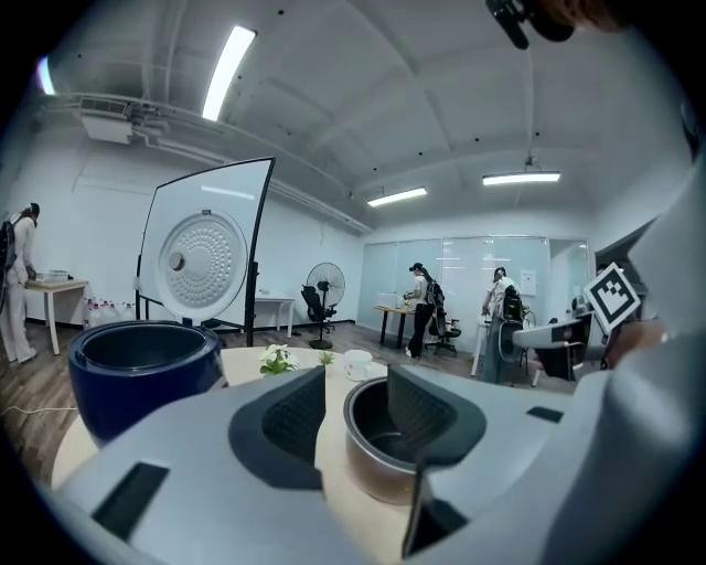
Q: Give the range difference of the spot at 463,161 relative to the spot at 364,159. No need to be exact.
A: -77 cm
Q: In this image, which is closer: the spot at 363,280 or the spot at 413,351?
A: the spot at 413,351
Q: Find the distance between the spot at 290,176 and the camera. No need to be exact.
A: 297 cm
